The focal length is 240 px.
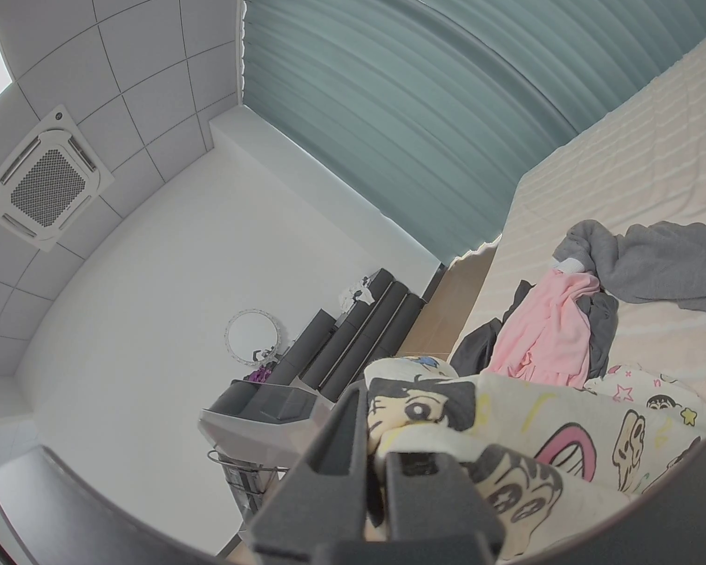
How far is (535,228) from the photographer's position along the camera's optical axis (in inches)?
26.15

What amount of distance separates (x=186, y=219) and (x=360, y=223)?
5.770 ft

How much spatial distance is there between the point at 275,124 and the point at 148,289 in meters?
2.063

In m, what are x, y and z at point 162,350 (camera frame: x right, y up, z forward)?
(-1.716, -0.648, 1.833)

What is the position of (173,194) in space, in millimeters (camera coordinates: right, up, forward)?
(-1920, 875, 2121)

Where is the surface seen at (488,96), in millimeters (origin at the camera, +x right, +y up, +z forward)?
(734, 1000, 957)

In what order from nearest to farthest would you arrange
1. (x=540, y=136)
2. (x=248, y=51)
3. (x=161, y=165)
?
1. (x=540, y=136)
2. (x=248, y=51)
3. (x=161, y=165)

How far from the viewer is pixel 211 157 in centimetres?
230.5

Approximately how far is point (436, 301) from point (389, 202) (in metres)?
1.000

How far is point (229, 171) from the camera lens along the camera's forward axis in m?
2.330

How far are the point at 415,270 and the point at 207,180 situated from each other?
2396mm

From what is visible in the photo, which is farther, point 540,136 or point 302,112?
point 302,112

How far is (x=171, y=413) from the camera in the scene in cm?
174.1

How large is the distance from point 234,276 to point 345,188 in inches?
53.29

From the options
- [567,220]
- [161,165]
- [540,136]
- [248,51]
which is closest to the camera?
[567,220]

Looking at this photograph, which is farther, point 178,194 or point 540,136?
point 178,194

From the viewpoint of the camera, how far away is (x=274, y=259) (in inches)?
89.49

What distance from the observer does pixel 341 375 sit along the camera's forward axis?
6.058 ft

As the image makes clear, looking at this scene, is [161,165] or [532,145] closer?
[532,145]

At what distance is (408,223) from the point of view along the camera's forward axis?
219.1 cm

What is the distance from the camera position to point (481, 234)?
1780 millimetres

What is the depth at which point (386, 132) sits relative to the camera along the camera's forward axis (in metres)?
1.564

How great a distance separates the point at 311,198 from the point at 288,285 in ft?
2.761
